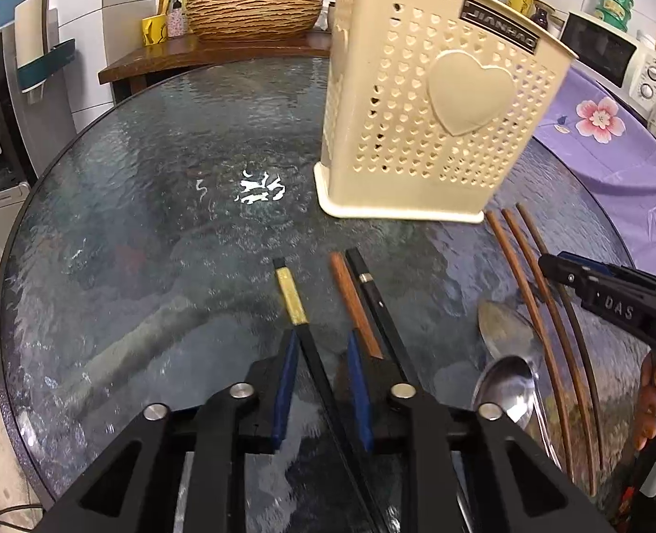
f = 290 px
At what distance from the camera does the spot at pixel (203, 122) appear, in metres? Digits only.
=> 0.253
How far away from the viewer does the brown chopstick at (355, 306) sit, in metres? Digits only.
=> 0.144
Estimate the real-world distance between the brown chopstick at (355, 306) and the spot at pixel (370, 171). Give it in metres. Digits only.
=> 0.079
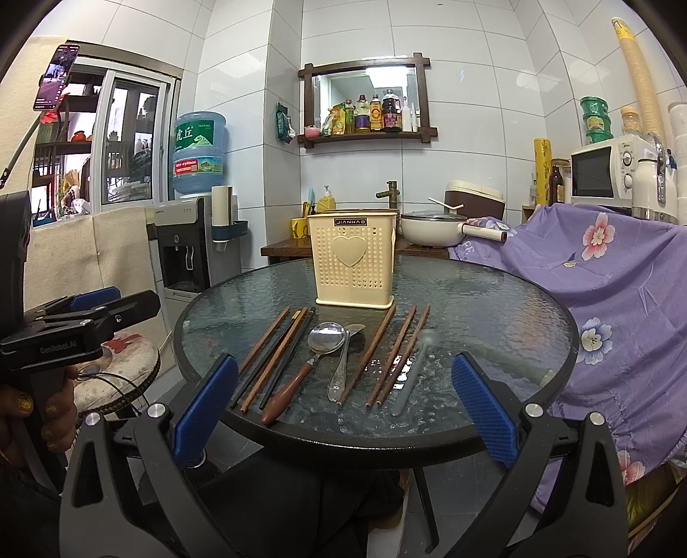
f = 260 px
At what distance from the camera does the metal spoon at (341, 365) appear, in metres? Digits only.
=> 0.278
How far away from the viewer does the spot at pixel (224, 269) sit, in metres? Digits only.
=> 1.136
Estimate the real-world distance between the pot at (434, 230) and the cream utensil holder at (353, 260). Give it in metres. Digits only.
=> 0.628
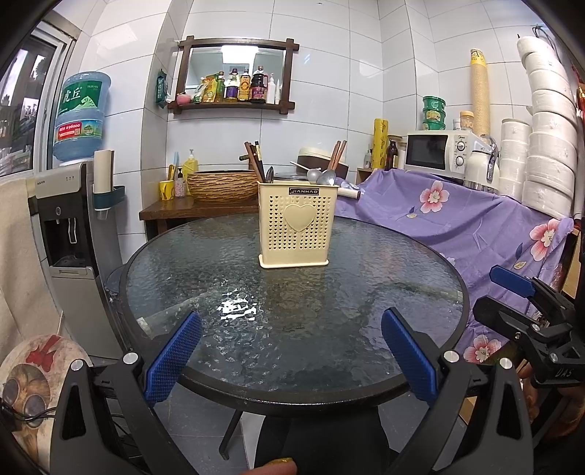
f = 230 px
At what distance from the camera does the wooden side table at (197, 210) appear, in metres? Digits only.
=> 0.886
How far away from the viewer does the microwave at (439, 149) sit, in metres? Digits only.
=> 0.871
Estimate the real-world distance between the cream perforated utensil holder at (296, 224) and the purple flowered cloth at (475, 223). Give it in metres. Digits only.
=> 0.704
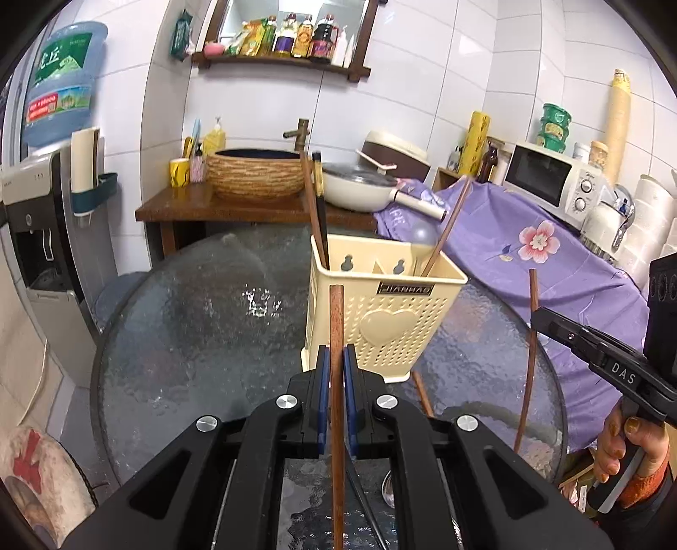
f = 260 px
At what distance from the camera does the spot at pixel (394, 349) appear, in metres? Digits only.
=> 0.266
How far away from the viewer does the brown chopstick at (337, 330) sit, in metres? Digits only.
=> 0.122
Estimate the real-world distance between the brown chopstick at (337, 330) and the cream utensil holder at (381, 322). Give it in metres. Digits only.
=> 0.117
